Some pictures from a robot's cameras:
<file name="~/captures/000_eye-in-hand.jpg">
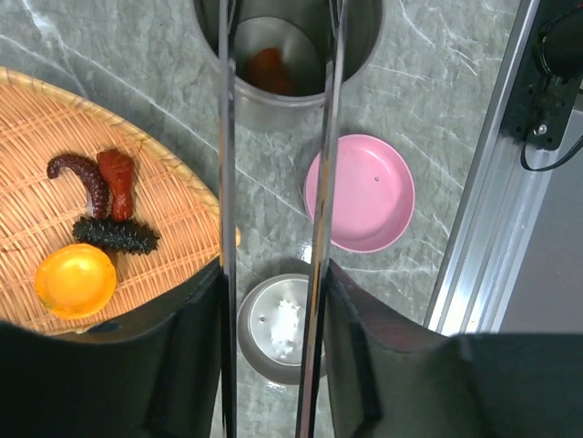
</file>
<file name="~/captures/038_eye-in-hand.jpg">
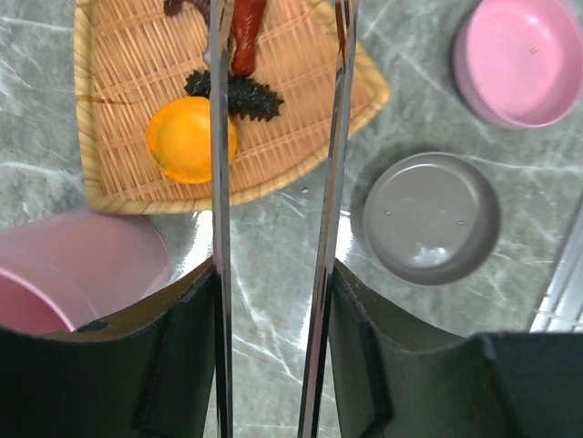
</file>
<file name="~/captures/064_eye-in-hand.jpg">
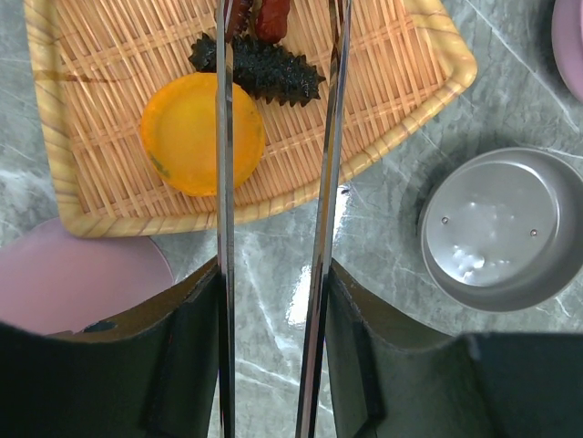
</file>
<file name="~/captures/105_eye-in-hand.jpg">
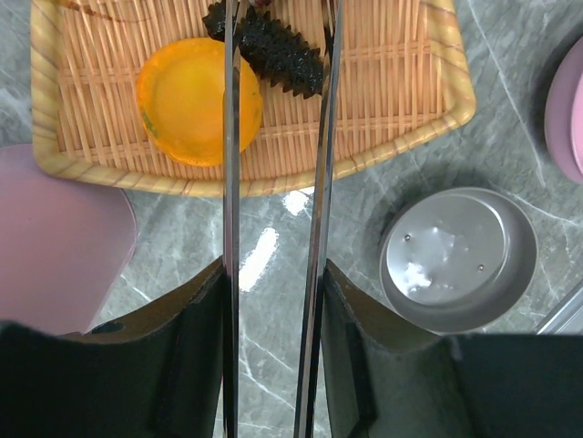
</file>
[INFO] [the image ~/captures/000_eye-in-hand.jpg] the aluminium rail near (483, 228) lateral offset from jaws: right: 218 millimetres
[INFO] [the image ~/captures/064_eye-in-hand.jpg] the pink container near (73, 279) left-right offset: left: 90 millimetres
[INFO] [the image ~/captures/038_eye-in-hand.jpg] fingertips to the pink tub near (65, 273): 99 millimetres
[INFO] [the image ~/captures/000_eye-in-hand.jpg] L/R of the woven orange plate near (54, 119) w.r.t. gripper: left
